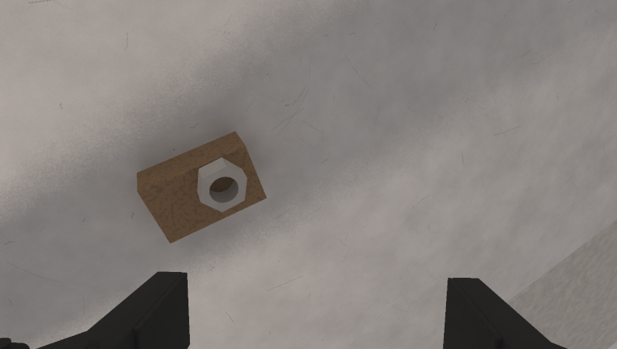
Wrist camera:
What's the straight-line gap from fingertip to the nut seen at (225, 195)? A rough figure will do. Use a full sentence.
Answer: The nut seen at (225, 195) lies roughly 18 centimeters from the fingertips.
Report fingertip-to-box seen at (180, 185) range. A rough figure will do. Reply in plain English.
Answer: Distance from the fingertips to the box seen at (180, 185): 19 centimeters.
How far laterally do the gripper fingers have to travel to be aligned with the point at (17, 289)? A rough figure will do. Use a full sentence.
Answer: I need to move sideways to line up with the point at (17, 289), and the move is 23 centimeters left.
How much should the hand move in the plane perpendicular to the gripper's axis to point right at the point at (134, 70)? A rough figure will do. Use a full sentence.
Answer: The end effector points straight at the point at (134, 70) after shifting 13 centimeters left and 9 centimeters up.
